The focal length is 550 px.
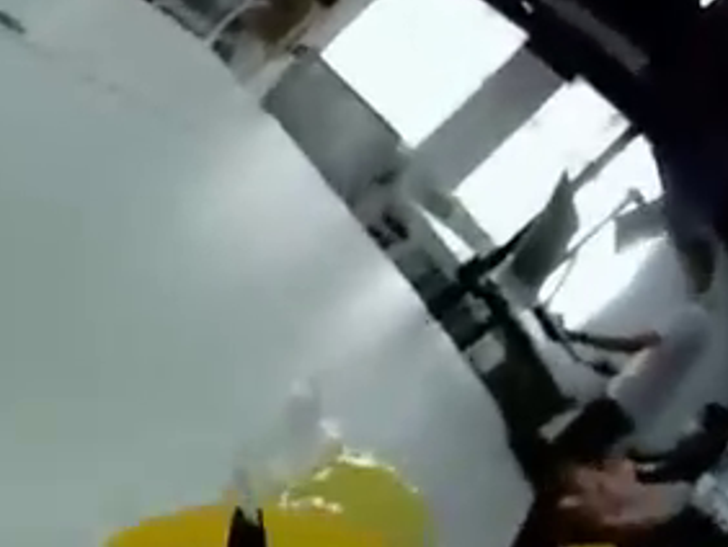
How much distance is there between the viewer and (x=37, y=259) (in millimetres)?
232

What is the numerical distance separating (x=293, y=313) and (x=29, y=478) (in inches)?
11.83

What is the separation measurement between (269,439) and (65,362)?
128mm

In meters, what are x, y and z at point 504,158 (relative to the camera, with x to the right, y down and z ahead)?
(1.303, -1.011, 4.788)

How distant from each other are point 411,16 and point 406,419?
5430 mm

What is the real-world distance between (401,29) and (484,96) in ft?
3.693

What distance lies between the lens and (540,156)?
469.5 cm

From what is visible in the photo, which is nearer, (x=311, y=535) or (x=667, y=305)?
(x=311, y=535)

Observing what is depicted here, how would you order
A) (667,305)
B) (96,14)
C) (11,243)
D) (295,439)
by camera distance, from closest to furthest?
(11,243) → (295,439) → (96,14) → (667,305)

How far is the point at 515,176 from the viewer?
474.3 cm

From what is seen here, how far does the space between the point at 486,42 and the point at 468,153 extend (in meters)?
1.163

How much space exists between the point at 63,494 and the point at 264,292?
0.910 feet

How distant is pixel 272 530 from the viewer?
0.094 metres

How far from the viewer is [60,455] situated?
0.172 meters

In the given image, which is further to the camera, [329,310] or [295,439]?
[329,310]

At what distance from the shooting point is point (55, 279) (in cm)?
23.4

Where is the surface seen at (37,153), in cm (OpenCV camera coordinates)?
(-20.1, -7.5, 29.1)

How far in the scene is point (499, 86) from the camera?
485.9cm

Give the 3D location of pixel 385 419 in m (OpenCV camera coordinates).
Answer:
(0.021, 0.122, 0.449)

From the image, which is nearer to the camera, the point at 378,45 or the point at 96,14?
the point at 96,14

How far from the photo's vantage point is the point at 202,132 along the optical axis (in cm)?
60.8

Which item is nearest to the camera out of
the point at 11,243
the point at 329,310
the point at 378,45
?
the point at 11,243

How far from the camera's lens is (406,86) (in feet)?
16.721
